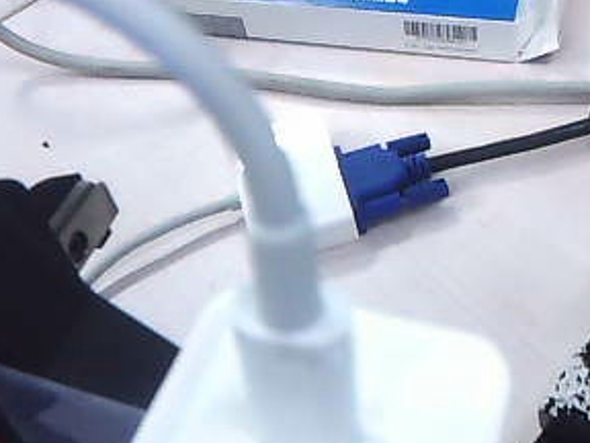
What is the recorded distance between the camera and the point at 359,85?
1.281 ft

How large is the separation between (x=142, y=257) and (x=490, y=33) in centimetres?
16.6

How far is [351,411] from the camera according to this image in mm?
84

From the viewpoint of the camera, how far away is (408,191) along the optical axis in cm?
34.2

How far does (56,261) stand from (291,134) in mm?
218

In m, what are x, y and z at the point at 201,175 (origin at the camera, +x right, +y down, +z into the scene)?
(-0.037, -0.019, 0.382)

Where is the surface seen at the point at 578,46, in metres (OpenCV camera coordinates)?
(0.121, -0.075, 0.385)

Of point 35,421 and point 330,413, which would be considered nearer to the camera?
point 330,413

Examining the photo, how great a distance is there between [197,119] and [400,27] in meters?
0.095

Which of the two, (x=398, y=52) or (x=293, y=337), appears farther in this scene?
(x=398, y=52)

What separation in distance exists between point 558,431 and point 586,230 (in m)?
0.104

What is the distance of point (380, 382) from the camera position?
0.091m

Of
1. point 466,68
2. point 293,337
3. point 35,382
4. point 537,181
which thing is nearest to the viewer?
point 293,337

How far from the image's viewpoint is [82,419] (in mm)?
145

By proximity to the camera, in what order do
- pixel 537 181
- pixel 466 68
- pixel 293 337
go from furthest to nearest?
pixel 466 68, pixel 537 181, pixel 293 337

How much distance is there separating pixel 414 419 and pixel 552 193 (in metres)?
0.270

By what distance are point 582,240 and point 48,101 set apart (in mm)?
241

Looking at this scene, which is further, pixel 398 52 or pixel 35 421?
pixel 398 52

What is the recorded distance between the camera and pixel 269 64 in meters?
0.414

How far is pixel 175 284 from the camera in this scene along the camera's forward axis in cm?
35.3

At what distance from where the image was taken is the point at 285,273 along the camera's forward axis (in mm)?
73

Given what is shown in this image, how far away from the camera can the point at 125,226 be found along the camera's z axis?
37.4cm

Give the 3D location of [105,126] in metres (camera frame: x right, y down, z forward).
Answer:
(-0.081, -0.041, 0.409)
